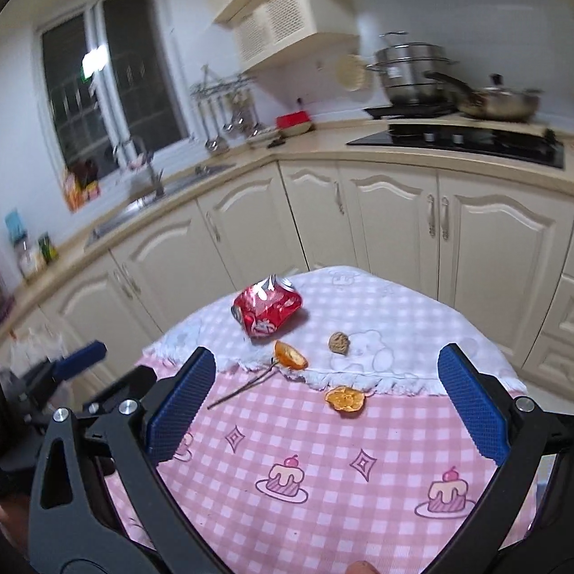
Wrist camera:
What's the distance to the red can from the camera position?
40.2 centimetres.
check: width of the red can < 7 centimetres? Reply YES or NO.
NO.
